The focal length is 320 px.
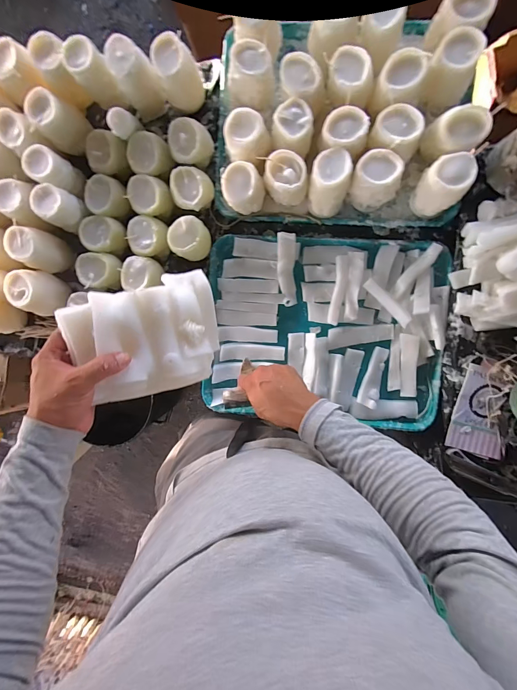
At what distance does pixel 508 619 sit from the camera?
234 mm

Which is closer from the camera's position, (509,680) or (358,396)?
(509,680)

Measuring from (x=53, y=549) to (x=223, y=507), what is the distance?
0.20 metres

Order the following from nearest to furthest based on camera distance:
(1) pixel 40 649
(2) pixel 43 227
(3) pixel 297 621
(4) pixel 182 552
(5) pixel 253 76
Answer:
(3) pixel 297 621 < (4) pixel 182 552 < (1) pixel 40 649 < (5) pixel 253 76 < (2) pixel 43 227

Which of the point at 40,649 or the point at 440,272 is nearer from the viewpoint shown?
the point at 40,649

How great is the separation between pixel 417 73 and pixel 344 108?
112mm

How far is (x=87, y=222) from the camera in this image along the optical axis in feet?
1.94

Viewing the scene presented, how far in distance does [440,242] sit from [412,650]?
1.873ft

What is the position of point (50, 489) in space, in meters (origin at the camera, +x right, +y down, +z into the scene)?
(-0.219, 0.153, 0.337)

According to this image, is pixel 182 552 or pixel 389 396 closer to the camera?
pixel 182 552

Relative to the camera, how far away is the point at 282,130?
0.51 meters

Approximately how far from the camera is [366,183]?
50.6 cm

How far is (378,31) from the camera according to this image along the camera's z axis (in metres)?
0.49

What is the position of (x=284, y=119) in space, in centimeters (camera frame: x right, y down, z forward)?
(4.1, -35.7, 50.6)

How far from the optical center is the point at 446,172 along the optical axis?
47.6 cm

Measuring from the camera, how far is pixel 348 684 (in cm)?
16.8

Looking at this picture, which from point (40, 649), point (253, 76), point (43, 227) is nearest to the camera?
point (40, 649)

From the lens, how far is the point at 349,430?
0.40 m

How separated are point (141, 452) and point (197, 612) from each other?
1285mm

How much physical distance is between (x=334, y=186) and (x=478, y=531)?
486 millimetres

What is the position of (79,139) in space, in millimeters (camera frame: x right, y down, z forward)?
(-344, -396, 616)

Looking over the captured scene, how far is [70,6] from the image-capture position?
1344 mm

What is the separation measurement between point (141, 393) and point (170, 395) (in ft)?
3.13
